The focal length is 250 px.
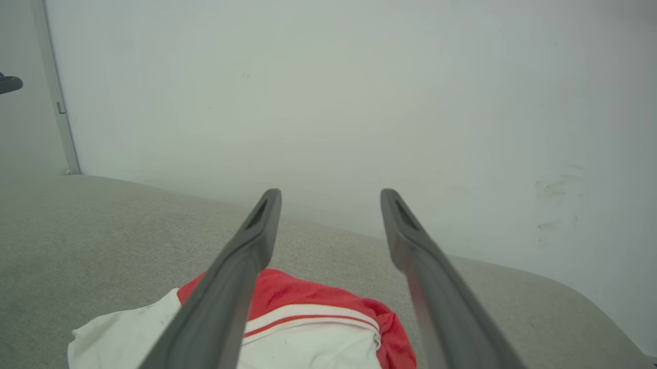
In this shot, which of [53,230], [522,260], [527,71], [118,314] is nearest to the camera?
[118,314]

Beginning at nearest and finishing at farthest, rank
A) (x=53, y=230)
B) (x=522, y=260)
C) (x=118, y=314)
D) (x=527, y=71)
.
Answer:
(x=118, y=314) → (x=53, y=230) → (x=527, y=71) → (x=522, y=260)

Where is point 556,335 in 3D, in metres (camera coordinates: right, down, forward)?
(0.278, 0.188, 0.285)

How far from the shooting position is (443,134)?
21.32 inches

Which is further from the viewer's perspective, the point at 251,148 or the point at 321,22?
the point at 251,148

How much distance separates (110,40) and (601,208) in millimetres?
1276

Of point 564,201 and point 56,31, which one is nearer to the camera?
point 564,201

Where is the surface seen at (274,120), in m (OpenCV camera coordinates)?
(-0.130, -0.151, 0.619)

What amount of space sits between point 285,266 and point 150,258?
0.17 m

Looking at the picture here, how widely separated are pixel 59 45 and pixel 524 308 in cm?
126.7

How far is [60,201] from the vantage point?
0.42 m

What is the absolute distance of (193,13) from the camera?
1.910 ft

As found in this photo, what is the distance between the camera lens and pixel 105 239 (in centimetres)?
34.0

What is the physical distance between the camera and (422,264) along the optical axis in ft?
0.23

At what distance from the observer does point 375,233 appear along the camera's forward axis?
0.65 metres

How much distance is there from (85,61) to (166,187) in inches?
16.81

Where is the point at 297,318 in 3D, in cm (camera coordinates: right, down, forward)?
(-2.3, 10.9, 19.7)

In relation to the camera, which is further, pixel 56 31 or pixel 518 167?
pixel 56 31

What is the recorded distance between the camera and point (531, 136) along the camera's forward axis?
1.649ft

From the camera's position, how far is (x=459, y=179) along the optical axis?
1.846ft

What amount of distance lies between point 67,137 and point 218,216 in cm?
77.0

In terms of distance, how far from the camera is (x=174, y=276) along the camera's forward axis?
0.29 metres

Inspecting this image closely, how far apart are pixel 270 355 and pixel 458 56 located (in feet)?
1.89
